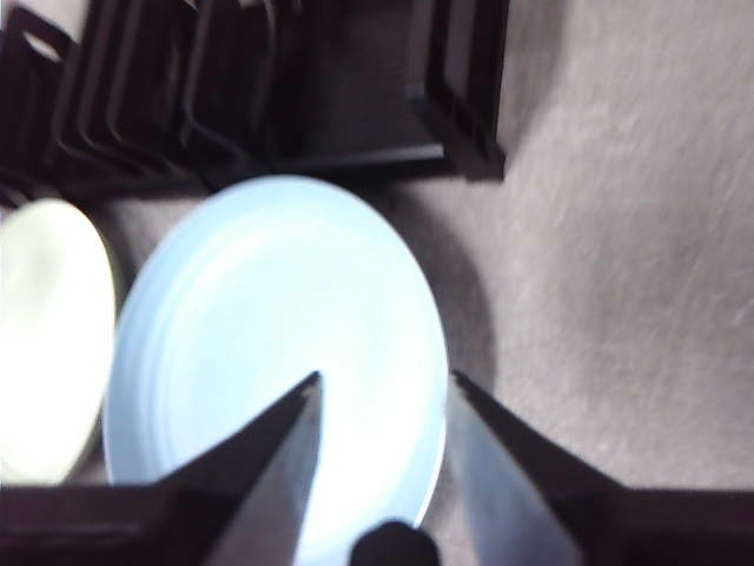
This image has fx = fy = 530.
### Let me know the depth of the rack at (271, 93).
about 10.9 inches

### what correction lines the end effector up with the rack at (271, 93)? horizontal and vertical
left by 2.4 inches / up by 2.5 inches

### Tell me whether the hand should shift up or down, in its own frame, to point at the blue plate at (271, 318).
down

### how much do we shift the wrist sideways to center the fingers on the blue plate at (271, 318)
left by 2.4 inches

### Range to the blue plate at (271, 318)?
about 11.1 inches

